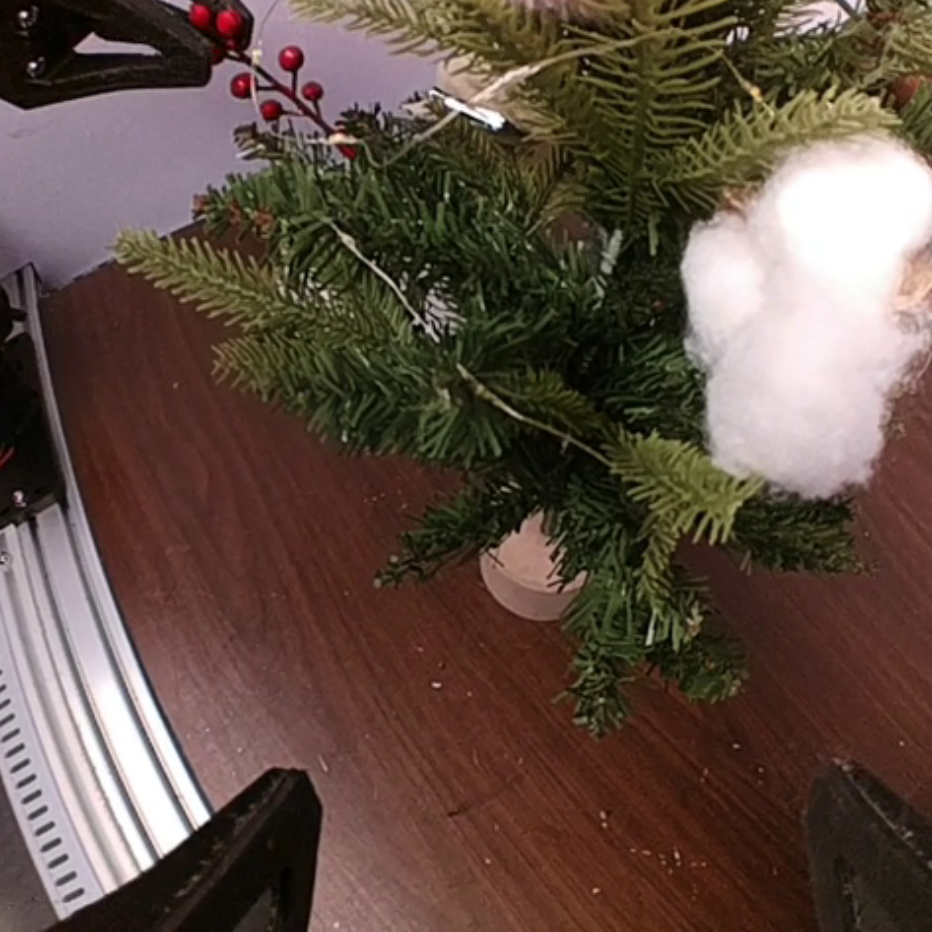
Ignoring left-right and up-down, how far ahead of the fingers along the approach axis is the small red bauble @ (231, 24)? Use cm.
12.8 centimetres
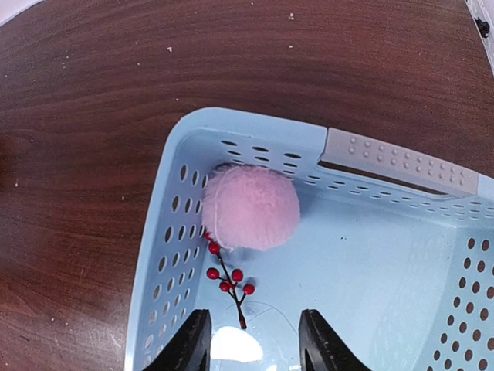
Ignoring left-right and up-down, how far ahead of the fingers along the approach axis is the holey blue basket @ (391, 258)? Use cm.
6.8 centimetres
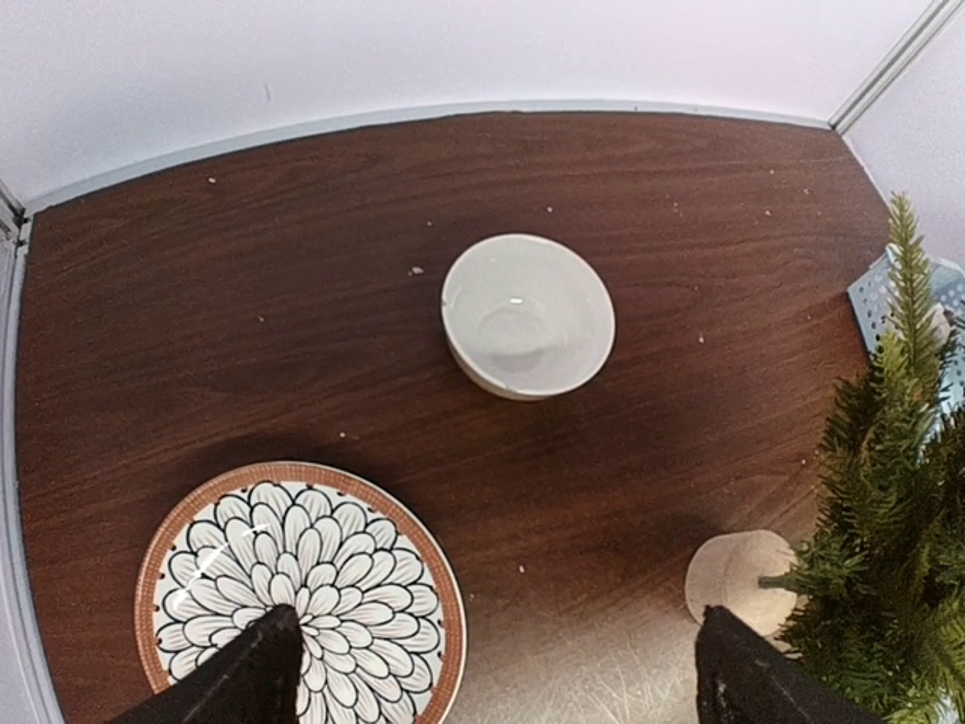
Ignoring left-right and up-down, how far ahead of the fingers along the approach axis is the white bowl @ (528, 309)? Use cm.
30.2 centimetres
